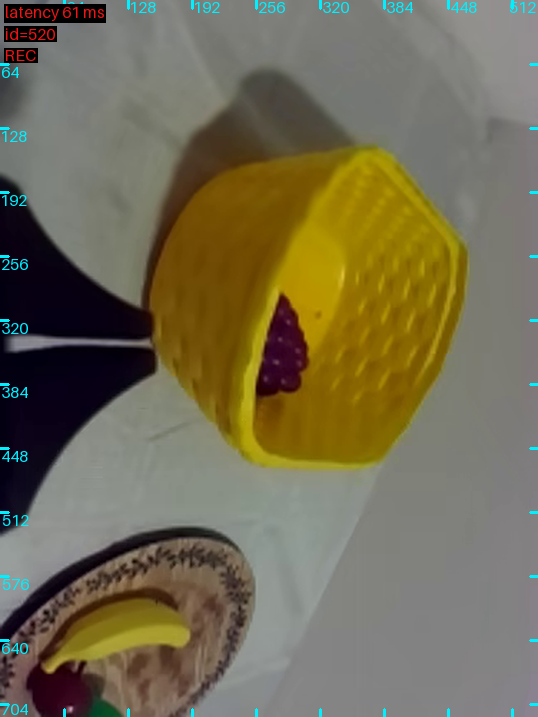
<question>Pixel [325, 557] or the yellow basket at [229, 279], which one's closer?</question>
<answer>the yellow basket at [229, 279]</answer>
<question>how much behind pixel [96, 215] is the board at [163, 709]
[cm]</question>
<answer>20.2 centimeters</answer>
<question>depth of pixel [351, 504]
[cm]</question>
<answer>66.3 centimeters</answer>
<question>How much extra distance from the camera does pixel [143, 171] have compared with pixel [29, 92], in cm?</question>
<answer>6.9 centimeters</answer>
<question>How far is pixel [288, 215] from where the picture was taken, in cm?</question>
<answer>26.3 centimeters</answer>
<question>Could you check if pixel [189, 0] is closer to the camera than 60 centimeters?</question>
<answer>yes</answer>
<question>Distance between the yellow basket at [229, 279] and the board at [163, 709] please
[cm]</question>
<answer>48.0 centimeters</answer>
